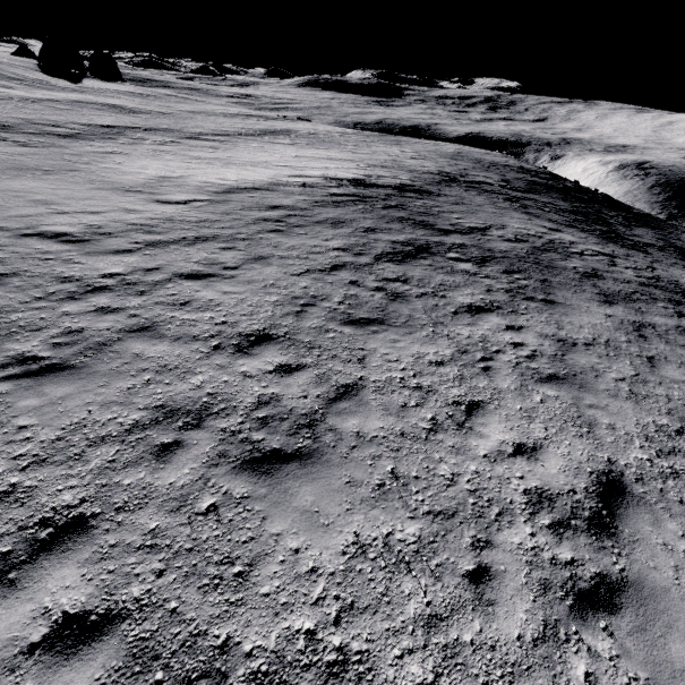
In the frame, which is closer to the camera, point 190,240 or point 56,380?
point 56,380

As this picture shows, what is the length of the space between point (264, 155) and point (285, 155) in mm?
1585

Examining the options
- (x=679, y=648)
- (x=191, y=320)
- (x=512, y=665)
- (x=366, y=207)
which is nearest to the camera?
(x=512, y=665)

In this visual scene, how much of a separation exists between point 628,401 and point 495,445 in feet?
11.9

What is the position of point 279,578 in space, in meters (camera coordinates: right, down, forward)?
(-0.66, 2.45, 3.80)

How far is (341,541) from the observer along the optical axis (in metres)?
4.17

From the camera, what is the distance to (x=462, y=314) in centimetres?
918

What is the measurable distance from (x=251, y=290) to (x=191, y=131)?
28673 millimetres

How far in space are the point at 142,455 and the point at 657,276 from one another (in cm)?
2076

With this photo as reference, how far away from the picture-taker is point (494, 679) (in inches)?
130

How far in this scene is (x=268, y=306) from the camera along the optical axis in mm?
8192

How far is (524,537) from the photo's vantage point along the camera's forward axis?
4.46 metres

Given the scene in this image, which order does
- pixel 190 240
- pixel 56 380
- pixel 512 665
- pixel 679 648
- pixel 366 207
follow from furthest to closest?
1. pixel 366 207
2. pixel 190 240
3. pixel 56 380
4. pixel 679 648
5. pixel 512 665

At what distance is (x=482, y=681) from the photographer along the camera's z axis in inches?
130

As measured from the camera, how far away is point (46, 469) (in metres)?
4.48

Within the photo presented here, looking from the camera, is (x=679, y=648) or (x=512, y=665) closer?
(x=512, y=665)

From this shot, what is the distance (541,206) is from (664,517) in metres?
23.9

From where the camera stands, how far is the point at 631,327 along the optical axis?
1022 centimetres

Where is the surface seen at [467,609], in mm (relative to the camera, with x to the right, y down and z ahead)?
(1279, 2736, 3749)

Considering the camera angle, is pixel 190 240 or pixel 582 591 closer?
pixel 582 591

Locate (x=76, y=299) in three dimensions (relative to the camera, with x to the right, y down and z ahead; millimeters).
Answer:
(-5618, -916, 7641)

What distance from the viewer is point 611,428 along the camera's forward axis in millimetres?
6355

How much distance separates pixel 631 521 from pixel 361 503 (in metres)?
3.61
